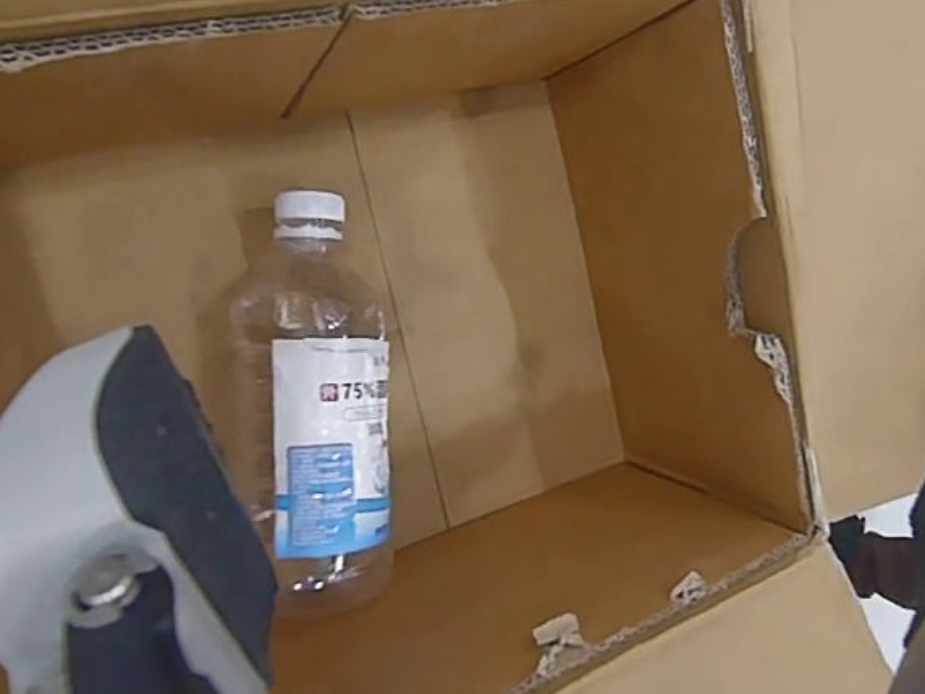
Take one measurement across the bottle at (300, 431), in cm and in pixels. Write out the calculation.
Real span ≈ 18.6 cm
Edge pixels: (297, 190), (304, 615)
Apparent span = sqrt((304 - 297)^2 + (615 - 190)^2) = 425 px
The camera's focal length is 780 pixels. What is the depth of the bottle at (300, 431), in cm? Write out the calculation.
Depth = focal length * real span / apparent span = 780 * 18.6 / 425 = 34.1 cm
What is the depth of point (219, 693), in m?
0.078
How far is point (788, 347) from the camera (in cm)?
32.6
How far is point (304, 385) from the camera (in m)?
0.320
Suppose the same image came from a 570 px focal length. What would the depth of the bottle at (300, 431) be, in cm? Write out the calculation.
Depth = focal length * real span / apparent span = 570 * 18.6 / 425 = 24.9 cm
